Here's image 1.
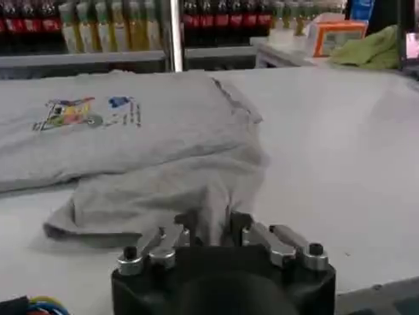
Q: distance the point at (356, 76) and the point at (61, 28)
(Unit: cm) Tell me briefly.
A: roughly 121.1 cm
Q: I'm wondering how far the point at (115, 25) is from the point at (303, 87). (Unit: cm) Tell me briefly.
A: Around 98.3 cm.
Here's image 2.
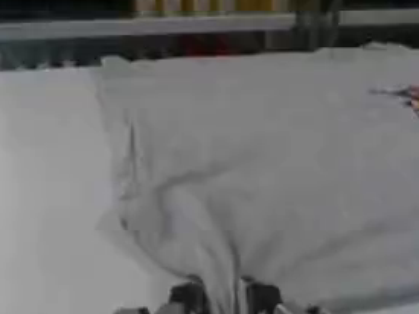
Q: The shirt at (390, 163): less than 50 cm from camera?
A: Yes.
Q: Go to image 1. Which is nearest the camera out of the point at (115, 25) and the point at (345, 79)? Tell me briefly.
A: It looks like the point at (345, 79) is nearer.
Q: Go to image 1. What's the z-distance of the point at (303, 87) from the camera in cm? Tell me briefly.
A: 60.9 cm, roughly.
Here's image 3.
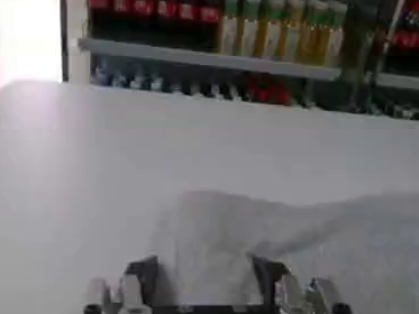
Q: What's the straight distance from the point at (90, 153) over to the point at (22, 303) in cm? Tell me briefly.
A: Roughly 18.7 cm.
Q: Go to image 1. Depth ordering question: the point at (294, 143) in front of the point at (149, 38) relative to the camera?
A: Yes.
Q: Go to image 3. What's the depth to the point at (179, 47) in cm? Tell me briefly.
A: About 127.2 cm.
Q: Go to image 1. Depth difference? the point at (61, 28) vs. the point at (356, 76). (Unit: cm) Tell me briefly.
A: Something like 55.4 cm.
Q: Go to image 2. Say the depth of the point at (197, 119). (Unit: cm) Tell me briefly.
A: It's roughly 43.3 cm from the lens.
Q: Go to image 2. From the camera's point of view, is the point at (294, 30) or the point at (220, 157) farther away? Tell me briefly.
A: The point at (294, 30), by depth.
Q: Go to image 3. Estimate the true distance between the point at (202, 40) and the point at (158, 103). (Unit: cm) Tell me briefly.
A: 86.3 cm
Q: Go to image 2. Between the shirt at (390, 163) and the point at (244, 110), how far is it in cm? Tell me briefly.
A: Roughly 14.7 cm.
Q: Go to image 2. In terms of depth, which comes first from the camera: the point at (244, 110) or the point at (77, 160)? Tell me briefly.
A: I'd say the point at (77, 160).
